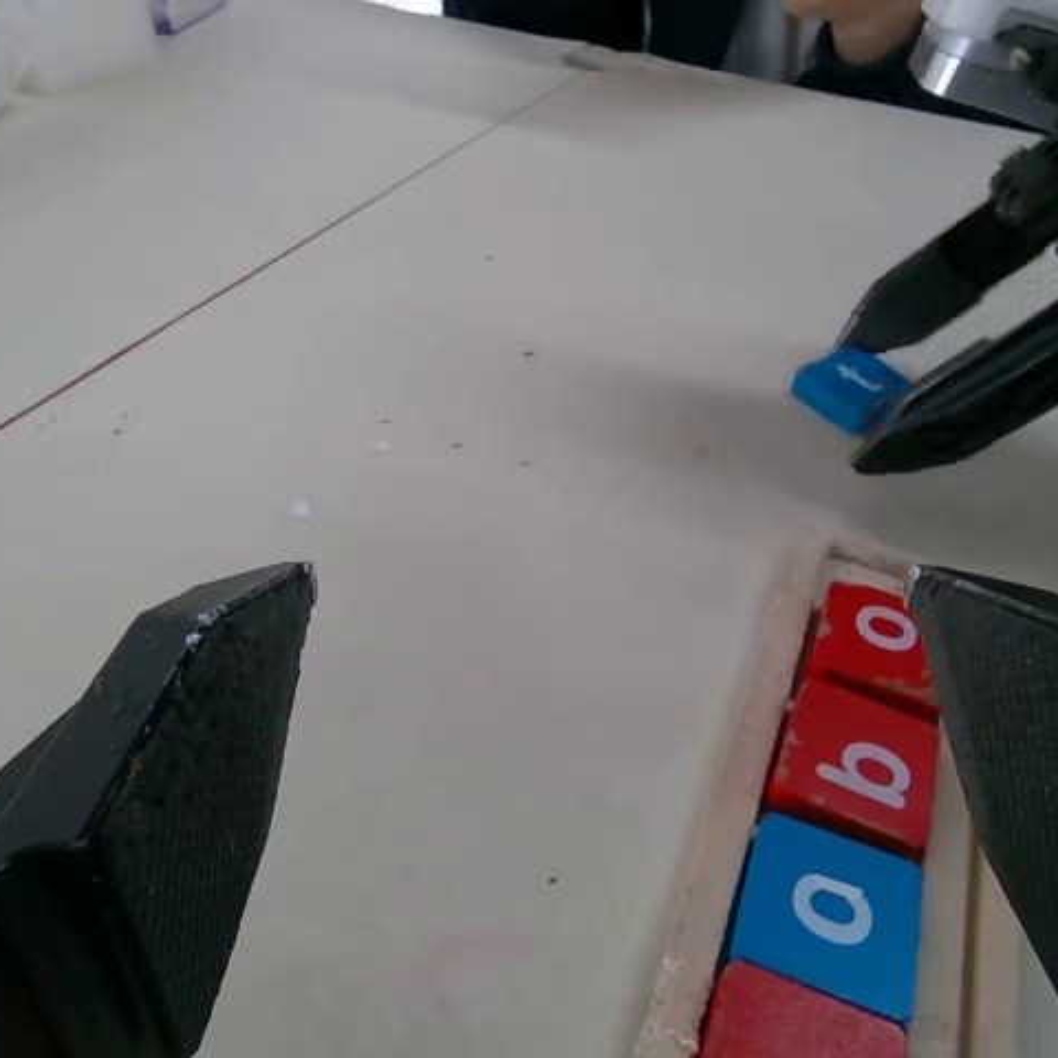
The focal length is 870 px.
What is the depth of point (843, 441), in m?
0.281
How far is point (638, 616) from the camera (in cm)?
22.0
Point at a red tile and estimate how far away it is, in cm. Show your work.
Location: (854, 772)
Edge pixels: (783, 741), (934, 791)
Size in the image = sqrt((934 - 783)**2 + (791 - 741)**2) = 159 px
Real size ~ 3.1 cm
Depth = focal length * real size / size in the image = 870 * 3.1 / 159 = 17.0 cm
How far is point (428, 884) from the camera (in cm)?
16.4
